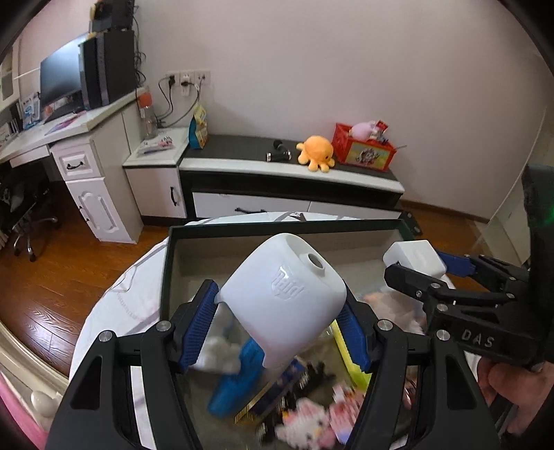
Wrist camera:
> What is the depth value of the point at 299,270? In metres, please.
0.083
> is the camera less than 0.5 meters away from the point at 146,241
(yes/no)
no
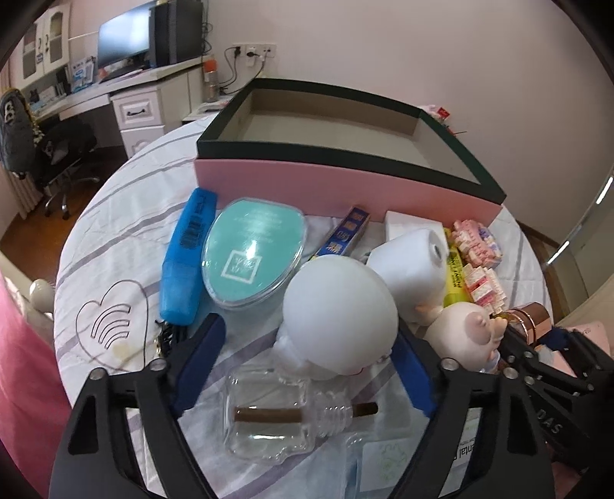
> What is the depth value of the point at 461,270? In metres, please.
0.157
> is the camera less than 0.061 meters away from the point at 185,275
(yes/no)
no
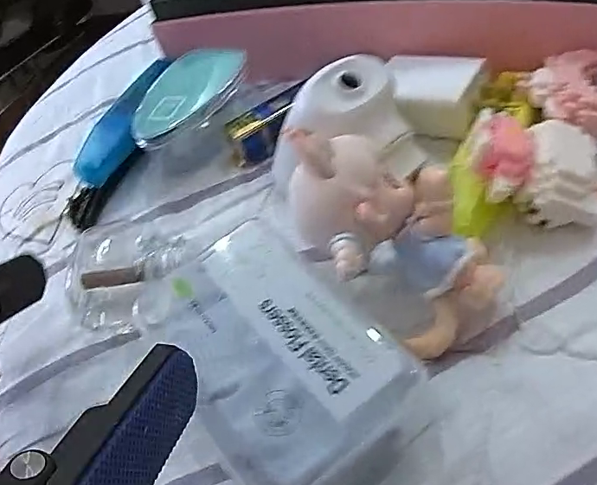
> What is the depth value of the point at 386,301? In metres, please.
0.176
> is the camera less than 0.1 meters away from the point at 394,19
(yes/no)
no
